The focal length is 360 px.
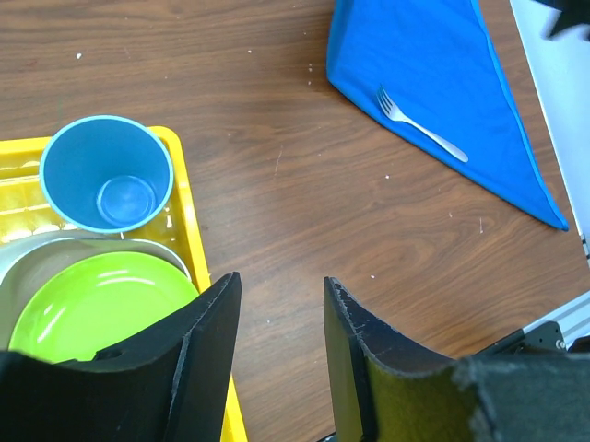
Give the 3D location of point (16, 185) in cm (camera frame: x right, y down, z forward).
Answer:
(-27.6, -3.7, 34.4)

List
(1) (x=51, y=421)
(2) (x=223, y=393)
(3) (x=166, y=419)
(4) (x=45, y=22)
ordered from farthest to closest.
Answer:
(4) (x=45, y=22) → (2) (x=223, y=393) → (3) (x=166, y=419) → (1) (x=51, y=421)

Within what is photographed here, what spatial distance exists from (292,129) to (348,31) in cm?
17.6

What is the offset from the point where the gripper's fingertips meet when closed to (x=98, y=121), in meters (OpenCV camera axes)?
(-0.141, -0.100, 0.113)

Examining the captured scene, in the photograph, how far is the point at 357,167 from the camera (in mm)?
488

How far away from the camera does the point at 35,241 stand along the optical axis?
293 millimetres

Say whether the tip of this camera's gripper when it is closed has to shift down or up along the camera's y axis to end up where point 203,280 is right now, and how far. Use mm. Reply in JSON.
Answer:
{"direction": "down", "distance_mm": 29}

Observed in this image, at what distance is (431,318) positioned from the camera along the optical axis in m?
0.506

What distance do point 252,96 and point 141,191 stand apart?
17.6 centimetres

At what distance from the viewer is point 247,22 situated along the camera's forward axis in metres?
0.454

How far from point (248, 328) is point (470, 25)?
60.0 cm

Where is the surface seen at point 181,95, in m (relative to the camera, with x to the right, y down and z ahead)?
(-0.139, -0.149, 0.414)

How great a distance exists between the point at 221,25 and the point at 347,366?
1.537 ft

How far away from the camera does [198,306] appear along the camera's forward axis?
0.350 ft

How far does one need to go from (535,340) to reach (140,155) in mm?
615

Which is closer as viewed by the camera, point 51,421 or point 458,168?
point 51,421

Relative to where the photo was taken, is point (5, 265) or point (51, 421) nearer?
point (51, 421)

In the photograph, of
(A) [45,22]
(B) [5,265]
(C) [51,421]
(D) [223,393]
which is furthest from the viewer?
(A) [45,22]

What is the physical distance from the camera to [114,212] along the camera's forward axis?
37.2 cm

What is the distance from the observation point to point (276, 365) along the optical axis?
419 millimetres

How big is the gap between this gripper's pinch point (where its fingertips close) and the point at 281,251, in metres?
0.289

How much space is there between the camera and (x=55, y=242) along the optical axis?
0.282 m

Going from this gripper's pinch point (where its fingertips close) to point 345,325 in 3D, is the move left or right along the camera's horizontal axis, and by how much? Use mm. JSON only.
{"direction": "right", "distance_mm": 20}

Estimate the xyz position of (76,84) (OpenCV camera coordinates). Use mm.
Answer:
(-238, -148, 376)

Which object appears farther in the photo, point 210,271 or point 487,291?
point 487,291

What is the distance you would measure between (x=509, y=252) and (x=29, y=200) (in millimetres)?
647

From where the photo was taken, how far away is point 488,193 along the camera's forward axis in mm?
571
